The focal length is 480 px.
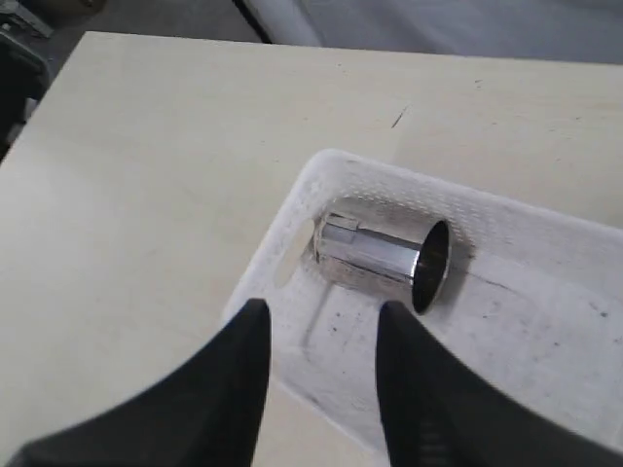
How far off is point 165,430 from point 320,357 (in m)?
0.308

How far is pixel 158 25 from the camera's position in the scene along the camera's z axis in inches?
72.24

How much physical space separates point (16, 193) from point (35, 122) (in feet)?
0.388

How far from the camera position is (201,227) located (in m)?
0.470

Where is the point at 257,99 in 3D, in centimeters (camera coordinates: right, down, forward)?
(-5.6, -12.2, 50.6)

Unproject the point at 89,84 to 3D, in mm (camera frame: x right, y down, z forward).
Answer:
(-310, -184, 678)

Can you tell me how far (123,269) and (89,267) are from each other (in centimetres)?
5.4

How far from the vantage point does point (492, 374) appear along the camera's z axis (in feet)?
0.988

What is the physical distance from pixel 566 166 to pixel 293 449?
0.273 m

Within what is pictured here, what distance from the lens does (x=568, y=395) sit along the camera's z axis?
10.98 inches

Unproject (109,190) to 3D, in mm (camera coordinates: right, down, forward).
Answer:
(-233, -29, 560)

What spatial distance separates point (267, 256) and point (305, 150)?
15.2cm

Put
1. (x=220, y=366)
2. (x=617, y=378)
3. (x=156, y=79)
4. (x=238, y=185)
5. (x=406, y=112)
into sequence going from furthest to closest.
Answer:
(x=156, y=79) > (x=238, y=185) > (x=406, y=112) > (x=617, y=378) > (x=220, y=366)

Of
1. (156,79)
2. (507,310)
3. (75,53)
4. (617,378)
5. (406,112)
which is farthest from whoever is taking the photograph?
(75,53)

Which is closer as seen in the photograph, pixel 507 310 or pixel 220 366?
pixel 220 366

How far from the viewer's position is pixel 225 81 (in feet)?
1.781

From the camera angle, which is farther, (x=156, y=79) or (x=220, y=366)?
(x=156, y=79)

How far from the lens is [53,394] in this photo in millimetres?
475

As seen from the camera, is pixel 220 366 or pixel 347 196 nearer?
pixel 220 366

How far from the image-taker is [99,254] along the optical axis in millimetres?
524

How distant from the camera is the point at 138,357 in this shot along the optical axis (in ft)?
1.451

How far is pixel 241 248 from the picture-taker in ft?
1.429

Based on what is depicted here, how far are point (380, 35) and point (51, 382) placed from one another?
0.761m
